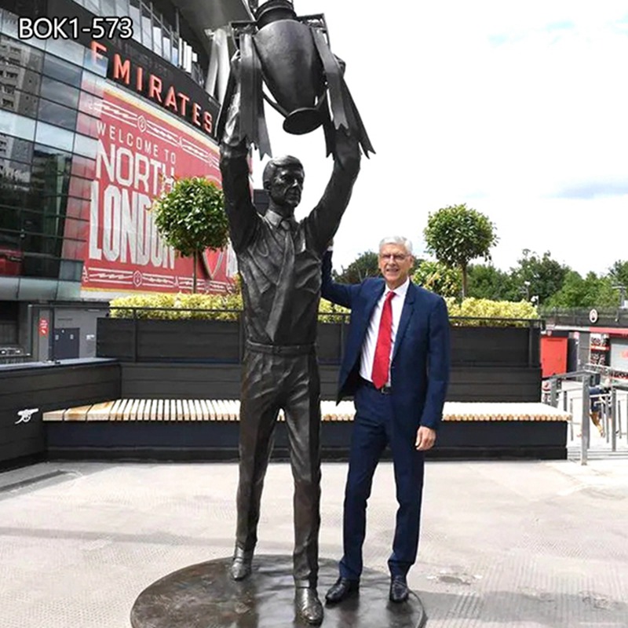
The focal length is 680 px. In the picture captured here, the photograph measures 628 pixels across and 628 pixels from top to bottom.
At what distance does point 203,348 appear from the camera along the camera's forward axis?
8797 millimetres

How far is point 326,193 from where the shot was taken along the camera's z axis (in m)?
3.61

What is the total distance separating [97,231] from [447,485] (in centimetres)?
2060

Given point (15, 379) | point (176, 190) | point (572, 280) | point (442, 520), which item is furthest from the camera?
point (572, 280)

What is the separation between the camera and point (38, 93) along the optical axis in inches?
875

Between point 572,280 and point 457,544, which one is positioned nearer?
point 457,544

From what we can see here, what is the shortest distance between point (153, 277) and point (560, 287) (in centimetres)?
5841

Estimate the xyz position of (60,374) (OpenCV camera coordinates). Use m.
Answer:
(-2.87, 0.69, 7.66)

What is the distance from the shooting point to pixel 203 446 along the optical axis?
25.7 feet

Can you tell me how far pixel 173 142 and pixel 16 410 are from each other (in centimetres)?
2325

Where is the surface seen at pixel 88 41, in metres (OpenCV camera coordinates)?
(-7.92, -9.54, 23.80)

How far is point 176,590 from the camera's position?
3.66m

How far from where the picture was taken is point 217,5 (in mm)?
31688

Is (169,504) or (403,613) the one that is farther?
(169,504)

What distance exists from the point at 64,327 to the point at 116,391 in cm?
1490

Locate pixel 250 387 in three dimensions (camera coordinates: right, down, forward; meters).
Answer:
(-0.34, 0.39, 3.59)

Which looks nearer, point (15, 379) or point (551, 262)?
point (15, 379)

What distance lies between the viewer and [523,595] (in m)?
4.11

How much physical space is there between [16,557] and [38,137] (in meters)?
20.7

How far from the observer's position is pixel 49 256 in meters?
23.3

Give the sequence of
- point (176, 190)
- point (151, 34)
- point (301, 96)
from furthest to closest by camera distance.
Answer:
point (151, 34)
point (176, 190)
point (301, 96)

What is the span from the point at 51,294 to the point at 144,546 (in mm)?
20385

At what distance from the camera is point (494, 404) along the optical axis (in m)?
8.80
